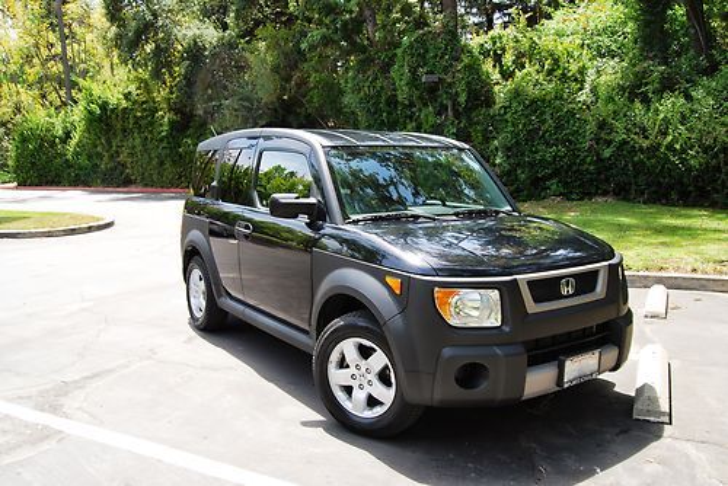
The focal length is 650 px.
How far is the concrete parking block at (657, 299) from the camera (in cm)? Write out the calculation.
Edges: (656, 284), (656, 318)
Real size ≈ 34.7 cm
Apparent size = 318 − 284 = 34 px
Distance = focal length × real size / apparent size = 650 × 34.7 / 34 = 663.4 cm
